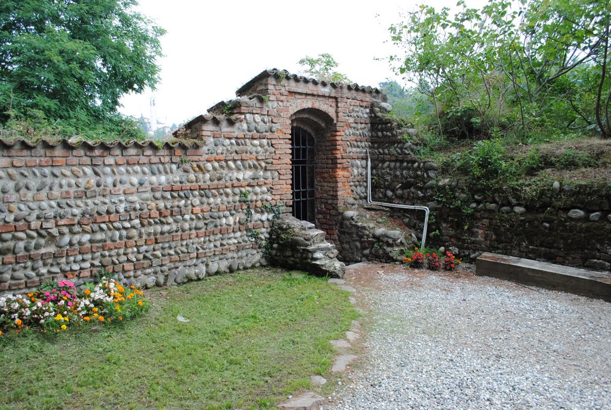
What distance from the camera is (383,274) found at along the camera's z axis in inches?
311

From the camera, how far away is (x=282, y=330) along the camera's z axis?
5.16m

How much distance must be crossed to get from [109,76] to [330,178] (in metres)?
10.1

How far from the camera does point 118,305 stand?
5434 mm

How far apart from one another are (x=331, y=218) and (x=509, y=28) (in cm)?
597

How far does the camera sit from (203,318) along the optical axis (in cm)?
554

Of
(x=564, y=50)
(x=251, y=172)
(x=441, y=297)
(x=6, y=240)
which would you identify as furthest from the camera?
(x=564, y=50)

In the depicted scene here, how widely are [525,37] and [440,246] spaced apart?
5341 mm

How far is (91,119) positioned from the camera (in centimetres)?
1420

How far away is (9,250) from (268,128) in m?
4.64

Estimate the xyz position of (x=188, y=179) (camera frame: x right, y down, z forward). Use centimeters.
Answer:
(-195, -42, 709)

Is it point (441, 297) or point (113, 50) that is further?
point (113, 50)

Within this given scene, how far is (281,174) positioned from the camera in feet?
27.9

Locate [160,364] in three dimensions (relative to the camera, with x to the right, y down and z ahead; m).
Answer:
(-1.48, 1.62, 4.32)

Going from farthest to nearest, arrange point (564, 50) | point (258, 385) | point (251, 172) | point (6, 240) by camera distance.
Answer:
point (564, 50), point (251, 172), point (6, 240), point (258, 385)

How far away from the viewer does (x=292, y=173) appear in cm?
979

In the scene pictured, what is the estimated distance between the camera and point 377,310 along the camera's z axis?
19.9 feet

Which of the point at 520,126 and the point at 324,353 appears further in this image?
the point at 520,126

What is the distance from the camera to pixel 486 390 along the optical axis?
3.94 metres

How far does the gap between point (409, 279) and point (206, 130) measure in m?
4.43

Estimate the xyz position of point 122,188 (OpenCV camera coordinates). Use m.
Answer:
(-2.72, -0.24, 6.31)

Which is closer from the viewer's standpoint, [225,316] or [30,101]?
[225,316]

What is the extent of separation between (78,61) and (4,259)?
10784 mm
